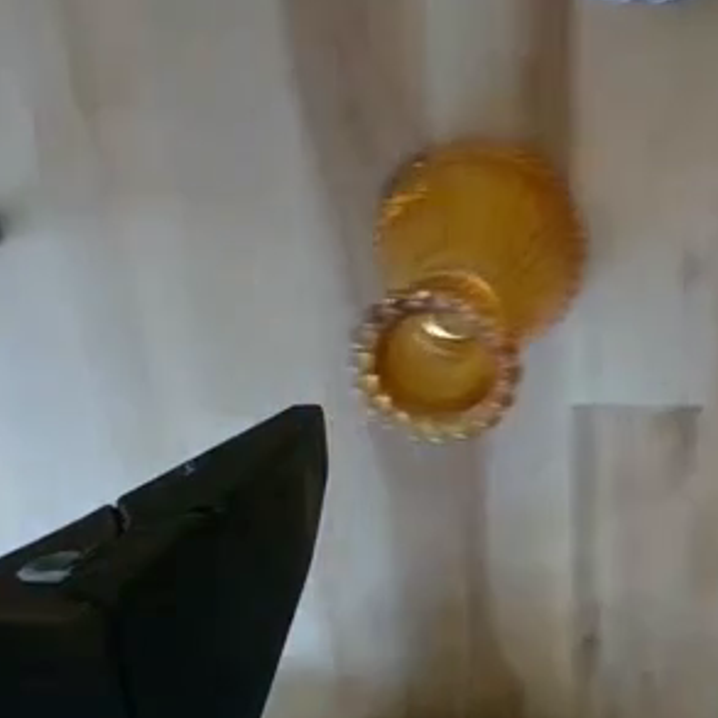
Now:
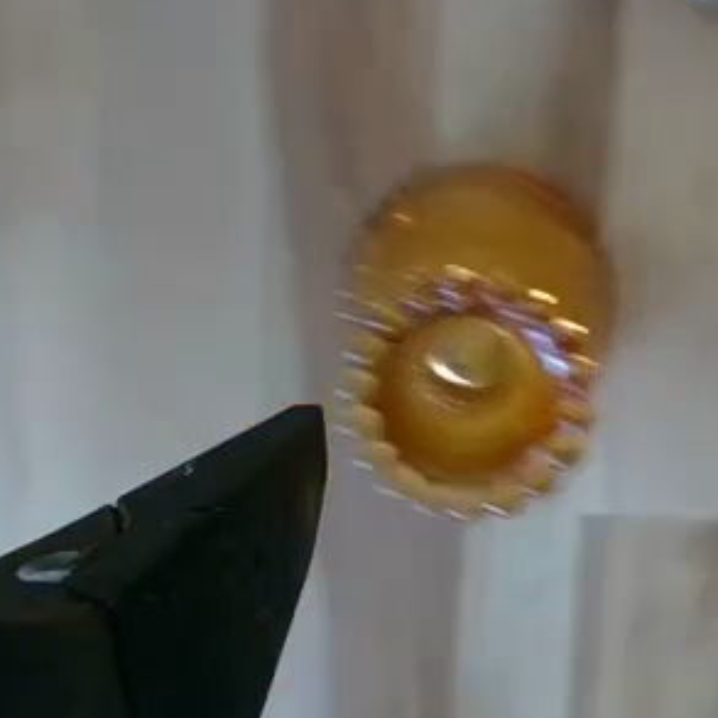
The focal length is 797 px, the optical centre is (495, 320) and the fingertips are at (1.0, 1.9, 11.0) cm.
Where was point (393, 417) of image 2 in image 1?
[388, 379]
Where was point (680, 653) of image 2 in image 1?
[657, 503]
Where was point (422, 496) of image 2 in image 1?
[417, 430]
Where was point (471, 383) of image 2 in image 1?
[454, 336]
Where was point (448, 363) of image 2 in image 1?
[435, 325]
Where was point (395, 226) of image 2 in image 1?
[409, 198]
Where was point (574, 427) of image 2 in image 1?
[506, 381]
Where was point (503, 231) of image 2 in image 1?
[484, 202]
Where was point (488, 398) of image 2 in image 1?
[464, 349]
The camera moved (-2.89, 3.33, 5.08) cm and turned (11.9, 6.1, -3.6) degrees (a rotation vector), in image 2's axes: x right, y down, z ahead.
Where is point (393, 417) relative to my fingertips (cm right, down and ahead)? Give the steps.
Match in image 1: (388, 379)
Lens distortion: small
Without the rotation = (388, 379) rotated by (-11.9, -6.1, 3.6) degrees = (285, 544)
Parallax in y = 544 - 417 = 127 px
Pixels from centre = 544 - 320 = 224 px
Depth = (focal length * move down - pixels from centre * move ahead) / parallax = (797 * 3.33 - 224 * 5.08) / 127 = (2654.01 - 1137.92) / 127 = 1516.09 / 127 = 11.9 cm
Right of the camera = (x - centre x) * depth / focal length = (393 - 495) * 11.9 / 797 = -1.5 cm
Down from the camera = (y - centre y) * depth / focal length = (417 - 320) * 11.9 / 797 = 1.4 cm
From the fingertips = (right, down, depth) - fingertips = (-1.5, 1.4, 11.9) - (1.0, 1.9, 11.0) = (-2.5, -0.5, 0.9) cm
Is that point where the fingertips would close? maybe
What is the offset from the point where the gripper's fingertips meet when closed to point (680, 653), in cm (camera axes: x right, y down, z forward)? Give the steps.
Match in image 1: (657, 503)
Lens distortion: small
Without the rotation = (657, 503) rotated by (-11.9, -6.1, 3.6) degrees = (561, 692)
Parallax in x = 561 - 680 = -119 px
Pixels from centre = 561 - 495 = 66 px
Depth = (focal length * move right - pixels from centre * move ahead) / parallax = (797 * (-2.89) - 66 * 5.08) / (-119) = (-2303.33 - 335.28) / (-119) = -2638.61 / (-119) = 22.2 cm
Right of the camera = (x - centre x) * depth / focal length = (680 - 495) * 22.2 / 797 = 5.2 cm
Down from the camera = (y - centre y) * depth / focal length = (653 - 320) * 22.2 / 797 = 9.3 cm
From the fingertips = (right, down, depth) - fingertips = (5.2, 9.3, 22.2) - (1.0, 1.9, 11.0) = (4.2, 7.4, 11.2) cm
Is that point where the fingertips would close? no
